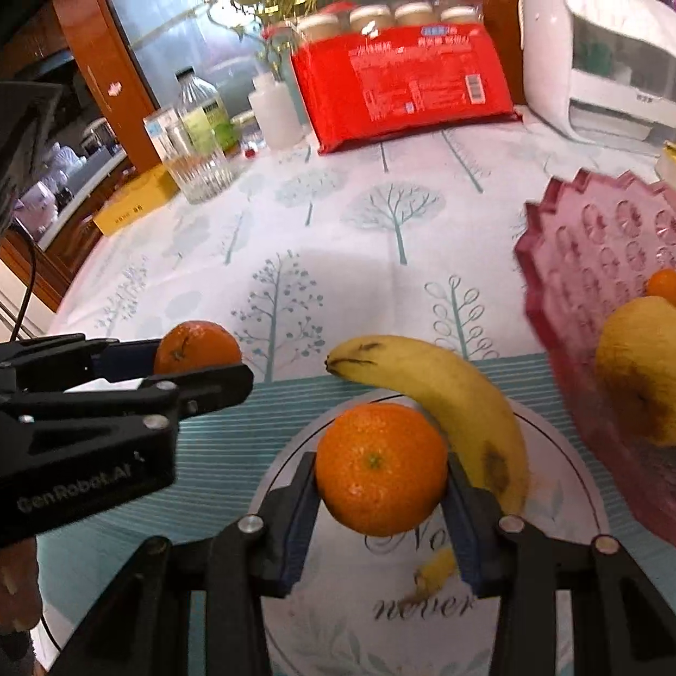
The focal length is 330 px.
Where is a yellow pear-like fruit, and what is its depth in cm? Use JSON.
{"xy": [663, 371], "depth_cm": 9.3}
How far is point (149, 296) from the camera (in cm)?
28.8
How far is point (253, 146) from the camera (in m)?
0.424
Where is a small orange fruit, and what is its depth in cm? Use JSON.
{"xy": [382, 459], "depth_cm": 9.6}
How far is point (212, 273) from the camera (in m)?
0.279
